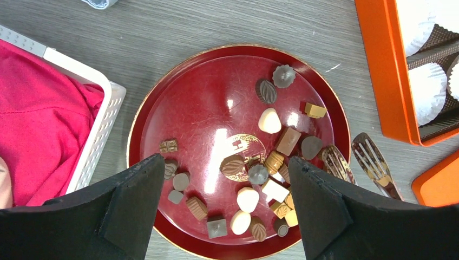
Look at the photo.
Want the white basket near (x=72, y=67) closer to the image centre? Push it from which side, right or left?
left
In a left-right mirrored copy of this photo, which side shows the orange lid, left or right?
left
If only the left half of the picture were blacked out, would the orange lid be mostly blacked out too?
no
